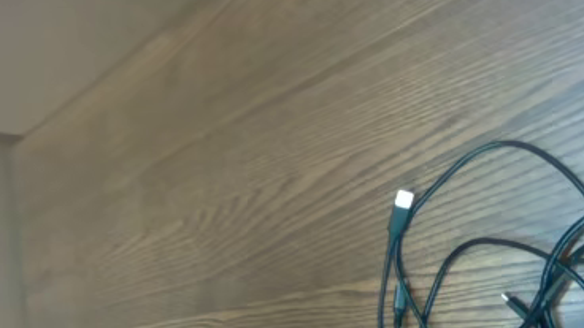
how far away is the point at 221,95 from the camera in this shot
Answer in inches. Approximately 24.6 in.
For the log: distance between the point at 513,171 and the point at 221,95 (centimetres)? My estimate is 35.0 cm.
